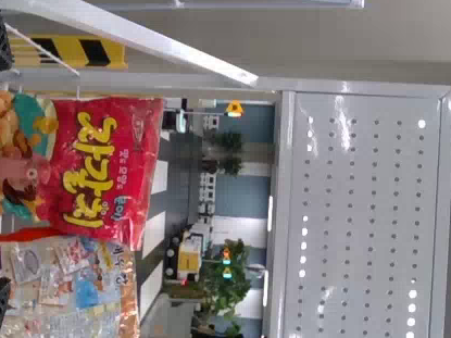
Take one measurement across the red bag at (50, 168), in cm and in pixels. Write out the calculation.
Real size ≈ 12.9 cm
Endpoints: (45, 220), (58, 100)
Size in pixels = √((58 − 45)² + (220 − 100)²) = 121 px
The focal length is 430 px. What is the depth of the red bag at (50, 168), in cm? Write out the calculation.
Depth = focal length × real size ÷ size in pixels = 430 × 12.9 ÷ 121 = 45.8 cm
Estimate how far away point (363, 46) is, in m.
1.442
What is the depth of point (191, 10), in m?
1.513
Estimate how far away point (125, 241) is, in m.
0.492
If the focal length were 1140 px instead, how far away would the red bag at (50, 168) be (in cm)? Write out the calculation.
Depth = focal length × real size ÷ size in pixels = 1140 × 12.9 ÷ 121 = 121.5 cm
